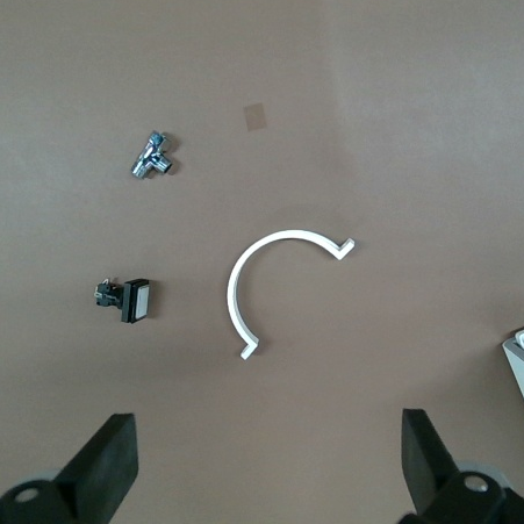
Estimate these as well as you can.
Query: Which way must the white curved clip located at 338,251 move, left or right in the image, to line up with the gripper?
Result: left
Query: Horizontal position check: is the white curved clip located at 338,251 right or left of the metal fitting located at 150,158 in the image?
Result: right
